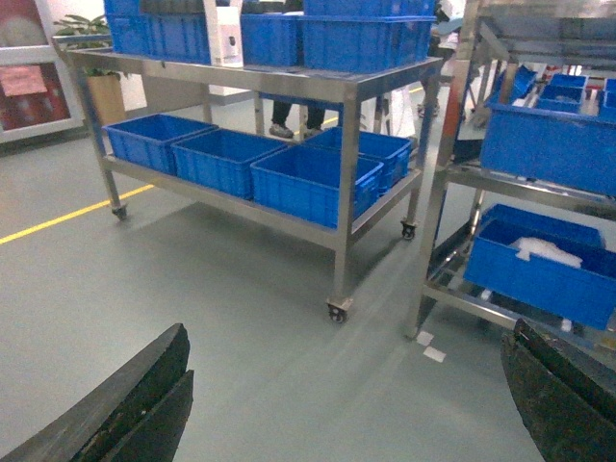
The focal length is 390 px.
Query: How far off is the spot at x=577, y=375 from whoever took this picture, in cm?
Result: 7.7 centimeters
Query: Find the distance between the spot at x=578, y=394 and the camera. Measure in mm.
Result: 77 millimeters
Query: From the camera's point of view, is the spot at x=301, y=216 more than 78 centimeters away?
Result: yes
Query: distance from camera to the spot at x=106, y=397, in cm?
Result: 7.3 centimeters
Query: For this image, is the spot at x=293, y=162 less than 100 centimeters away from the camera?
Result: no
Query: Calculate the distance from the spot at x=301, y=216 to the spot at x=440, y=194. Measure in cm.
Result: 52.0 centimeters
